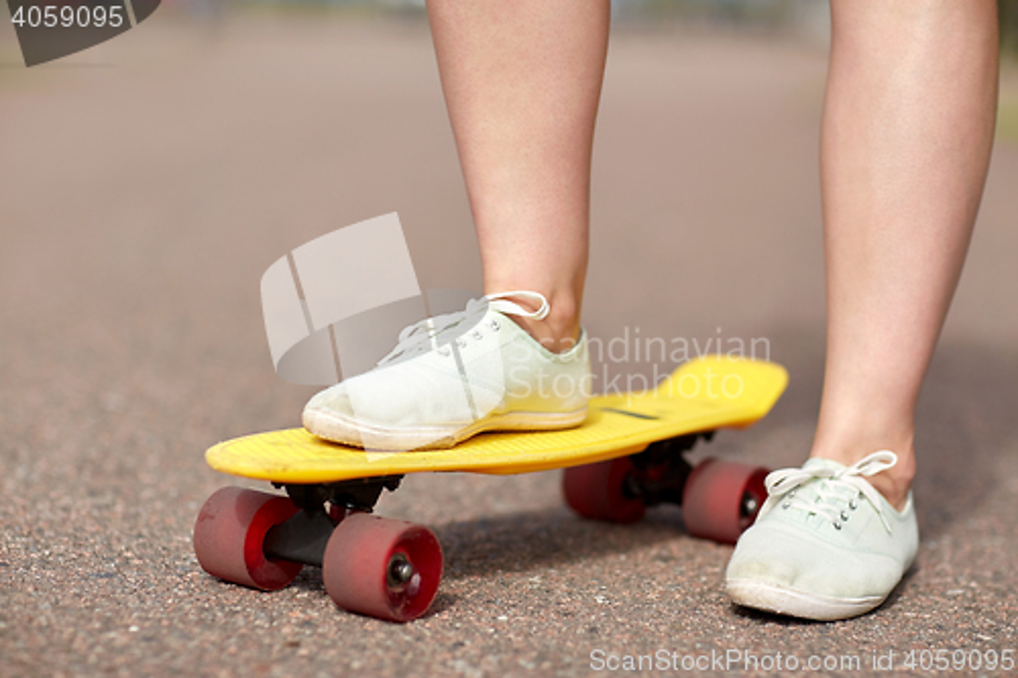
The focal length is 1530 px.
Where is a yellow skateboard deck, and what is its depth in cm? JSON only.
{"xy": [532, 450], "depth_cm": 118.3}
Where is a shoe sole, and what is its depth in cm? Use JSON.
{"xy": [432, 434], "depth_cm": 115.1}
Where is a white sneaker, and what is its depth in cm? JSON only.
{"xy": [459, 383], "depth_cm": 116.2}
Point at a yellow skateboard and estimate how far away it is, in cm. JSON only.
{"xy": [410, 552], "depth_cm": 108.8}
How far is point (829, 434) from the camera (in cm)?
122.0
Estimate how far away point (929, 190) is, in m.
1.184
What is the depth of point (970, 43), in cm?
117.0
